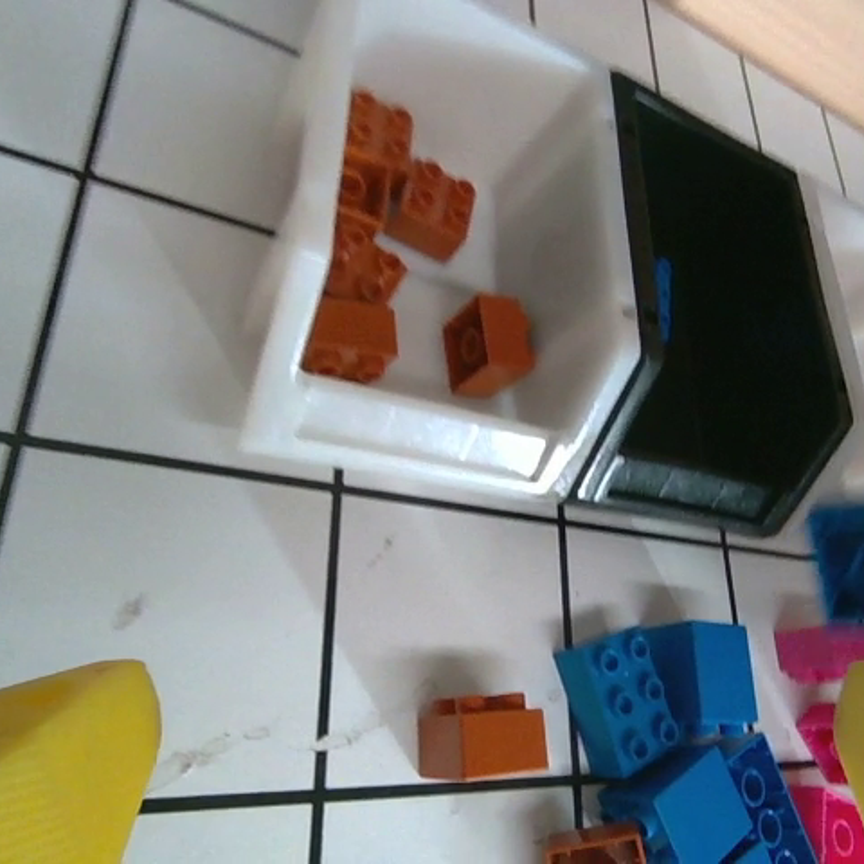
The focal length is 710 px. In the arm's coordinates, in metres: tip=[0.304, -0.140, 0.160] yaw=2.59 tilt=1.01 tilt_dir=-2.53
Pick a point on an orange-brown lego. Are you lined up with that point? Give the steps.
Orange-brown lego: at (474, 737)
Where the gripper would land if it went straight down: (220, 730)
Error right in the image ≈ 0.069 m
Error up in the image ≈ -0.001 m
Image right, in the arm's axes = (cos(yaw), sin(yaw)) = (cos(2.59), sin(2.59)) = (-0.852, 0.524)
Image up, in the arm's axes = (-sin(yaw), cos(yaw)) = (-0.524, -0.852)
Move = error right × image right + error up × image up = 0.069 × (-0.852, 0.524) + (-0.001) × (-0.524, -0.852) = (-0.058, 0.037) m
New position = tip + move = (0.304, -0.140) + (-0.058, 0.037) = (0.246, -0.103) m
Distance to move = √((-0.058)² + 0.037²) = 0.069 m
Lined up (within 0.02 m)? 0.069 ≥ 0.02, so no
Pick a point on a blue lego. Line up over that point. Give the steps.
Blue lego: at (614, 688)
Where the gripper would land if it went straight down: (220, 730)
Error right in the image ≈ 0.135 m
Error up in the image ≈ 0.016 m
Image right, in the arm's axes = (cos(yaw), sin(yaw)) = (cos(2.59), sin(2.59)) = (-0.852, 0.524)
Image up, in the arm's axes = (-sin(yaw), cos(yaw)) = (-0.524, -0.852)
Move = error right × image right + error up × image up = 0.135 × (-0.852, 0.524) + 0.016 × (-0.524, -0.852) = (-0.123, 0.057) m
New position = tip + move = (0.304, -0.140) + (-0.123, 0.057) = (0.181, -0.083) m
Distance to move = √((-0.123)² + 0.057²) = 0.136 m
Already lined up (within 0.02 m)? 0.136 ≥ 0.02, so no
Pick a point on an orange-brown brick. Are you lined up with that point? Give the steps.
Orange-brown brick: at (429, 220)
Where the gripper would land if it went straight down: (220, 730)
Error right in the image ≈ 0.049 m
Error up in the image ≈ 0.197 m
Image right, in the arm's axes = (cos(yaw), sin(yaw)) = (cos(2.59), sin(2.59)) = (-0.852, 0.524)
Image up, in the arm's axes = (-sin(yaw), cos(yaw)) = (-0.524, -0.852)
Move = error right × image right + error up × image up = 0.049 × (-0.852, 0.524) + 0.197 × (-0.524, -0.852) = (-0.145, -0.142) m
New position = tip + move = (0.304, -0.140) + (-0.145, -0.142) = (0.159, -0.282) m
Distance to move = √((-0.145)² + (-0.142)²) = 0.203 m
Lined up (within 0.02 m)? 0.203 ≥ 0.02, so no
